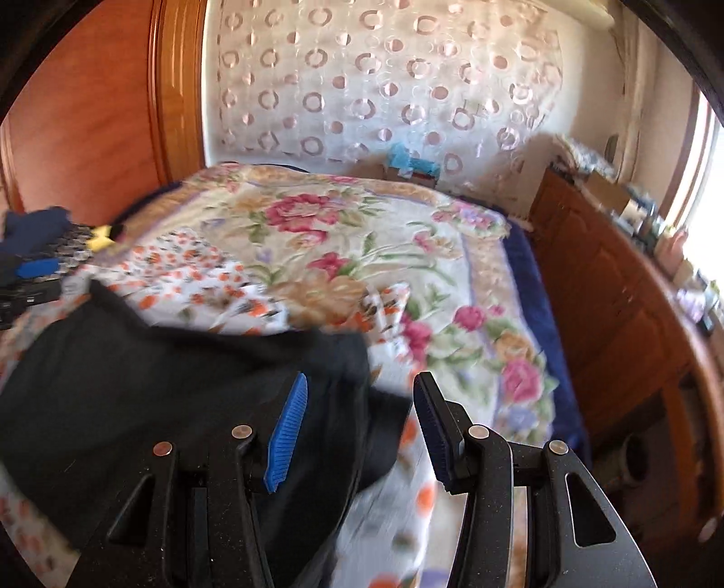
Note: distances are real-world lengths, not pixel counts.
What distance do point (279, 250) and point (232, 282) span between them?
0.171 m

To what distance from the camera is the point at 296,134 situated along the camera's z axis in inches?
61.83

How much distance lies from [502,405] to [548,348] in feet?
0.836

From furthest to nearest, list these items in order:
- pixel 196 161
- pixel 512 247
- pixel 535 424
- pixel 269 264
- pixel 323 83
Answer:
pixel 196 161, pixel 323 83, pixel 512 247, pixel 269 264, pixel 535 424

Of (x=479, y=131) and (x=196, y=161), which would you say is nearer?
(x=479, y=131)

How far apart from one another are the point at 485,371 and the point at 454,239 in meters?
0.499

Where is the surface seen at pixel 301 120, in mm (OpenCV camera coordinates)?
(-369, -1202, 1495)

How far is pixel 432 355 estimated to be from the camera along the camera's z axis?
1.908ft

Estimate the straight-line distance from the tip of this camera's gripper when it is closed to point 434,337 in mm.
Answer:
519

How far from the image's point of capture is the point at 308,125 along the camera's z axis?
4.963 ft

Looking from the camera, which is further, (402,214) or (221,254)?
(402,214)

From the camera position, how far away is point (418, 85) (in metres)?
1.220

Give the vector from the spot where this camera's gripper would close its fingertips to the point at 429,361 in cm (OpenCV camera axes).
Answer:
(14.5, 7.3, 44.1)

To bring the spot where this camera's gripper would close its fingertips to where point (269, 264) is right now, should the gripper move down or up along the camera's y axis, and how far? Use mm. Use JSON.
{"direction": "up", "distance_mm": 151}

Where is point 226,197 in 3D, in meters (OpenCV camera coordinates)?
(-0.504, -0.421, 0.932)

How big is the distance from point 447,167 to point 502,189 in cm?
37.9

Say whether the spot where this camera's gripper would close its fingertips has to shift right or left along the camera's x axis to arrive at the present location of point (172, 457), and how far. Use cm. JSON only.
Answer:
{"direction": "left", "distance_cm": 5.3}

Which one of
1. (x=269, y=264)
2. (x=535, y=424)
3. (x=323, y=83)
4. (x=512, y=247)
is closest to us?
(x=535, y=424)

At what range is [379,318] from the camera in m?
0.521

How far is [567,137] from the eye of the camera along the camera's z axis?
108.4 cm

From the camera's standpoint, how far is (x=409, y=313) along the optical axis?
2.145 ft

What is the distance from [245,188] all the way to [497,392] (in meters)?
1.101

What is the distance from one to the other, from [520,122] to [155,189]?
1.914 m

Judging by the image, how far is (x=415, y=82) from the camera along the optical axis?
1208 millimetres

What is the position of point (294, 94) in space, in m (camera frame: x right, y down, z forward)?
(-0.403, -1.340, 1.364)

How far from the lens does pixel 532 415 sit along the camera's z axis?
484 mm

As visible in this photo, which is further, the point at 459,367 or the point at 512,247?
the point at 512,247
